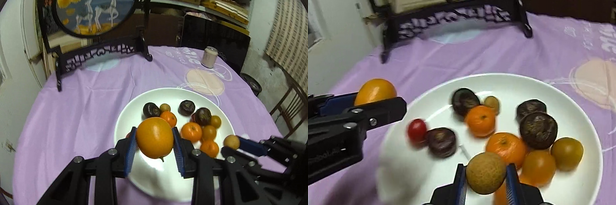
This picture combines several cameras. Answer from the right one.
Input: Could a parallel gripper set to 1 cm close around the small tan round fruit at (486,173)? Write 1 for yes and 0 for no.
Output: 0
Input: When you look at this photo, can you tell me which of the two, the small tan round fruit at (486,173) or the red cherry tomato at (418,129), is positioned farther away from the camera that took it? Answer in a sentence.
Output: The red cherry tomato sits farther back.
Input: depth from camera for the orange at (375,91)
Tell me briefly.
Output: Depth: 13.8 cm.
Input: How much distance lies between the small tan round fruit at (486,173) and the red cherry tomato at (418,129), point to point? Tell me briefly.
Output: Somewhere around 15.9 cm.
